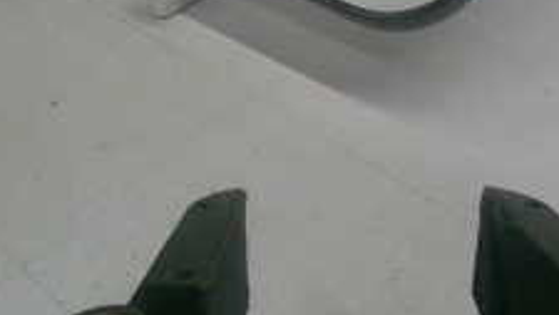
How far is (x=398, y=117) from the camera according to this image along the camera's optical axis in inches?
7.43

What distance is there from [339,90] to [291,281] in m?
0.081

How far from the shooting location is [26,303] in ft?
0.478

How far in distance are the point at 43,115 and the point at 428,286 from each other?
14.2cm

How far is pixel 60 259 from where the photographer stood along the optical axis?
0.155m

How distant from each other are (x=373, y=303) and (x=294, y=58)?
10.7cm

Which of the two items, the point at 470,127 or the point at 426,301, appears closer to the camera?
the point at 426,301

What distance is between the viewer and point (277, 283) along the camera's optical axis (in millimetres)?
147

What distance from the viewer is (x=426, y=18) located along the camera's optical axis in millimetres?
172

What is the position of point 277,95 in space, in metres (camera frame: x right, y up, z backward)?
(0.000, 0.022, -0.198)

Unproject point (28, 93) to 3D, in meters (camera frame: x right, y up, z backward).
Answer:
(-0.090, 0.023, -0.203)

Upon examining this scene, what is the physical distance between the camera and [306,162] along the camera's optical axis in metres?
0.176

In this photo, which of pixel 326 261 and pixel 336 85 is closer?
pixel 326 261

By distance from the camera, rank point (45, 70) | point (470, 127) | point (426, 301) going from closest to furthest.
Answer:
point (426, 301) → point (470, 127) → point (45, 70)

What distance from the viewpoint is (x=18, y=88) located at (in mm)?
205

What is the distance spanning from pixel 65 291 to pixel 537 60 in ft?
0.610

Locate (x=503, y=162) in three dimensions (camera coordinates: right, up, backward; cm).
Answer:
(7.4, -0.2, -17.4)

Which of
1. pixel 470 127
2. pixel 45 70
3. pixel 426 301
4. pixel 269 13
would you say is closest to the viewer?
pixel 426 301

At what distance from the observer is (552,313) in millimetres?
71

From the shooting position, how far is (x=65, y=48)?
0.721 ft

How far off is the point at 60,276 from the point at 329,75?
0.115 m

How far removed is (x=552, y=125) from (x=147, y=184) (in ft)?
0.456

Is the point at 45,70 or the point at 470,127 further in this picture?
the point at 45,70
